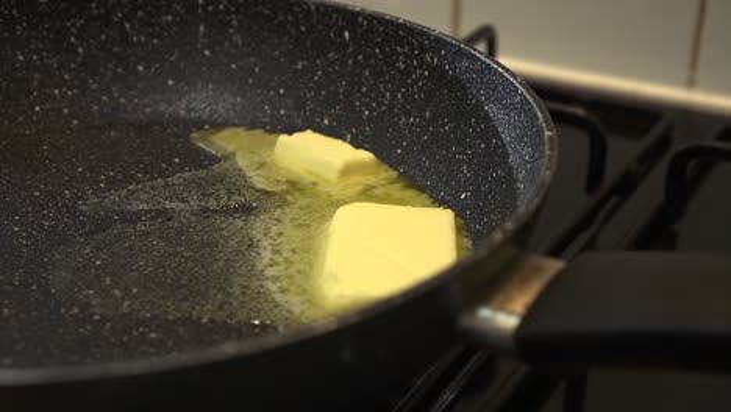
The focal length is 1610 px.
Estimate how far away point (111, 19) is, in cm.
58.9
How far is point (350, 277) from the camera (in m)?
0.46
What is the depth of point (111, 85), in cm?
59.4
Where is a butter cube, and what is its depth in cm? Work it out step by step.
Pixel: (383, 250)
Edges: (317, 273), (455, 223)
Size in pixels = √((455 − 317)² + (273 − 223)²) = 147 px
Physical size ≈ 4.3 cm
Distance from the camera = focal length × physical size / size in pixels = 1610 × 4.3 / 147 = 47.1 cm
